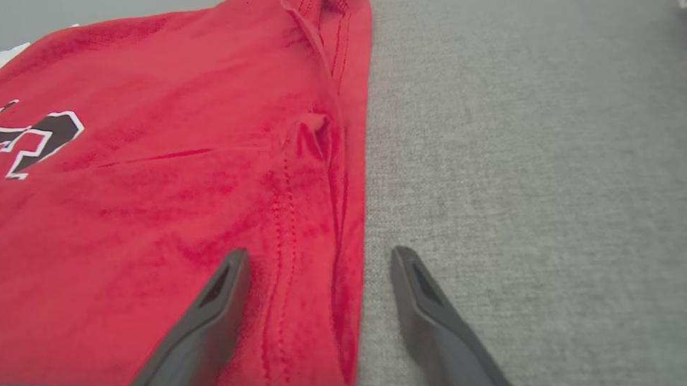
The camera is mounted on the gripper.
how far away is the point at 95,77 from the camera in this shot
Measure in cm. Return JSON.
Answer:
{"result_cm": 19.6}
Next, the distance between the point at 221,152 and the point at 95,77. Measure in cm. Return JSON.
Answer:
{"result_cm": 12.7}
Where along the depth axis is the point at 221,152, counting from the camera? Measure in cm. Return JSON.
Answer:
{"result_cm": 13.1}
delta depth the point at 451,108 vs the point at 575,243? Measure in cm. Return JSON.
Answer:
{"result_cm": 4.5}
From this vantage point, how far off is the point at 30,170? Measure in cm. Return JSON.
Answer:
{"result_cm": 15.0}
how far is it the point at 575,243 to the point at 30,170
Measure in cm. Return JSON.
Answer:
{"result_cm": 21.2}
